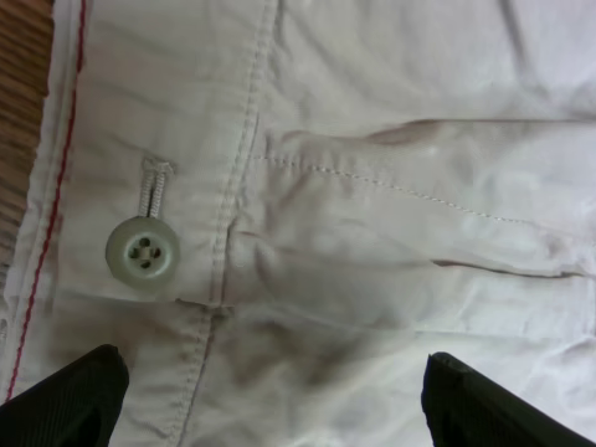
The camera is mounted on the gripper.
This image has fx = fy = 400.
**Estimate how far the spot at pixel (298, 169) lies from the spot at pixel (456, 51) in the physical scene. (in m)**
0.060

**Ranking the spot at pixel (66, 343) and the spot at pixel (415, 312) by distance from the camera, which comes out farther?**
spot at pixel (415, 312)

**How far is the spot at pixel (415, 312) away from the spot at pixel (216, 164) (m)?**
0.083

**Could you estimate how far the spot at pixel (216, 164) is from the camera (m)?**
0.110

**Length of the straight line joining the spot at pixel (422, 152) and the spot at pixel (251, 44) (m)?**
0.062

**Which has the larger distance to the camera, the spot at pixel (251, 44) or the spot at pixel (422, 152)?**
spot at pixel (422, 152)

**Need depth of the spot at pixel (456, 51) from the camera. (in m)**
0.124

**Taking 0.2 m as the threshold, is the spot at pixel (298, 169) beyond it from the camera?**
Nope.

